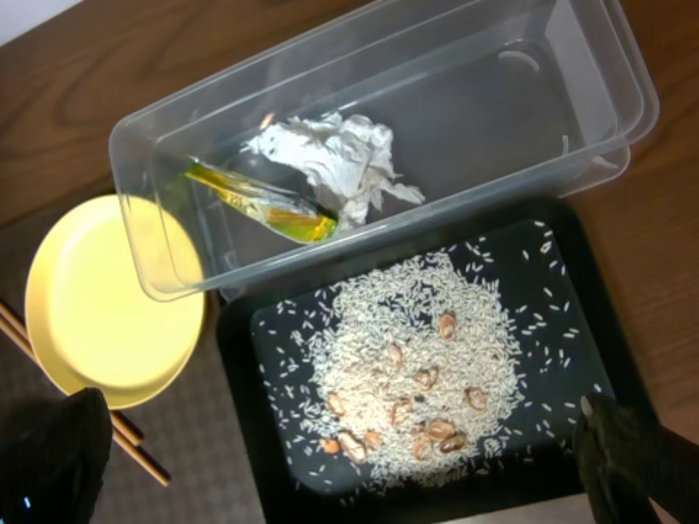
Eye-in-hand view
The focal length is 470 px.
What lateral offset do the fingertips have to make up to be aligned with the yellow plate at (112, 336)? A rough figure will do. Reply in plain English.

The horizontal offset in the image from the tool tip to the yellow plate at (112, 336) is 21 cm left.

To grab the black tray at (536, 223), do I steer left or right? Reply in plain English.

To bring the tool in line with the black tray at (536, 223), nudge it right.

